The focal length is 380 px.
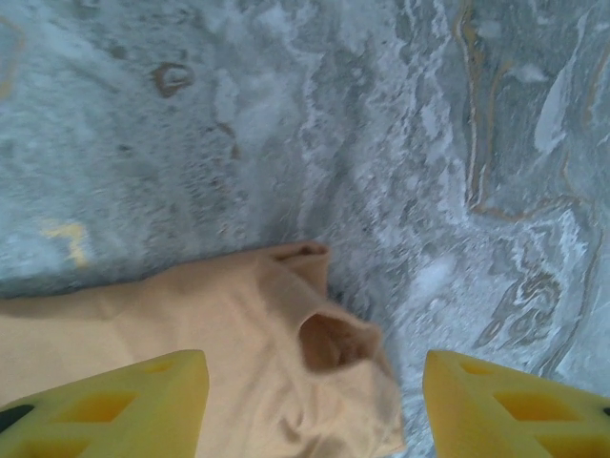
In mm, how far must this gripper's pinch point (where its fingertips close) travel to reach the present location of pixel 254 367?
47

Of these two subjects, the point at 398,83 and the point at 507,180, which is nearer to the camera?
the point at 398,83

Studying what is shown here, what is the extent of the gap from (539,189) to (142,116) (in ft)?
0.45

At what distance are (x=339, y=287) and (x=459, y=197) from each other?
0.170 ft

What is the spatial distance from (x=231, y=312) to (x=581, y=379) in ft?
0.78

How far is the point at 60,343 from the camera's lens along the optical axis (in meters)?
0.10

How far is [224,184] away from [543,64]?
105 mm

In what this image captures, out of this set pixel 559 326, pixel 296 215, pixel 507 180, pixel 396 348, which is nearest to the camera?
pixel 296 215

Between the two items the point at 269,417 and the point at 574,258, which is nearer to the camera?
the point at 269,417

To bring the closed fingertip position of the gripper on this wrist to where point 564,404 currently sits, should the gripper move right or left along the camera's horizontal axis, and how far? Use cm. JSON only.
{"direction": "right", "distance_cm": 4.3}

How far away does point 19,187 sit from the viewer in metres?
0.08

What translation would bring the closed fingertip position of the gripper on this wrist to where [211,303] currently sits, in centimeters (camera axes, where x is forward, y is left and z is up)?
(1.7, 3.0, 1.3)

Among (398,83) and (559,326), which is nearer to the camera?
(398,83)

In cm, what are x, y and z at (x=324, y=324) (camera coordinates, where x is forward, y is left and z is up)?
(12.5, -0.5, -3.2)

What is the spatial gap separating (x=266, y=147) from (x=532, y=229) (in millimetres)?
115

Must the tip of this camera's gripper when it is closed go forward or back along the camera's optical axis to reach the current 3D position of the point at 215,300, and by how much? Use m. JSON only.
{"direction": "forward", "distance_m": 0.017}

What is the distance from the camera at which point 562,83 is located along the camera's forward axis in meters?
0.12

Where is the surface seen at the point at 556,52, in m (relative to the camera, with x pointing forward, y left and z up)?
(0.115, -0.077, 0.055)

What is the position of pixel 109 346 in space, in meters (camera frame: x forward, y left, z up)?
(0.107, 0.058, -0.034)

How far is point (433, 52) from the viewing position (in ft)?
0.33

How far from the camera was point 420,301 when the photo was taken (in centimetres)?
14.6

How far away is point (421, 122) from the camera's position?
11.0 cm

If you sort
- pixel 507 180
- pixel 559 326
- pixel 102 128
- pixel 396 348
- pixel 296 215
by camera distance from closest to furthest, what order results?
pixel 102 128
pixel 296 215
pixel 507 180
pixel 396 348
pixel 559 326

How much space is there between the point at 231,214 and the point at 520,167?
103 mm

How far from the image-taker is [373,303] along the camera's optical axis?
0.14m

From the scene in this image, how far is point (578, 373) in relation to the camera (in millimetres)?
227

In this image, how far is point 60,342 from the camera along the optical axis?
0.335 ft
